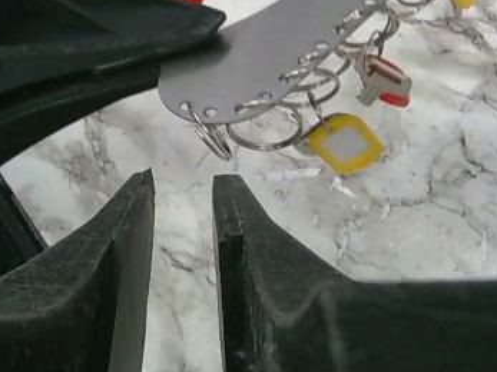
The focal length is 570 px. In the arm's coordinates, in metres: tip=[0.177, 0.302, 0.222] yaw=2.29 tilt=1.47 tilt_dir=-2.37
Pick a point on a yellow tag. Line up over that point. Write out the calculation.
Yellow tag: at (347, 136)
Going straight down, the gripper lands at: (356, 333)
Gap right in the image ≈ 0.035 m
Gap up in the image ≈ 0.040 m
Image right, in the arm's axes = (cos(yaw), sin(yaw)) = (cos(2.29), sin(2.29)) = (-0.659, 0.752)
Image up, in the arm's axes = (-sin(yaw), cos(yaw)) = (-0.752, -0.659)
Move = gap right · image right + gap up · image up = 0.035 · (-0.659, 0.752) + 0.040 · (-0.752, -0.659) = (-0.053, 0.000) m
Target = tip + move = (0.177, 0.302) + (-0.053, 0.000) = (0.124, 0.302) m
Distance to move = √((-0.053)² + 0.000²) = 0.053 m
Lined up before the move (within 0.02 m)? 0.053 ≥ 0.02, so no
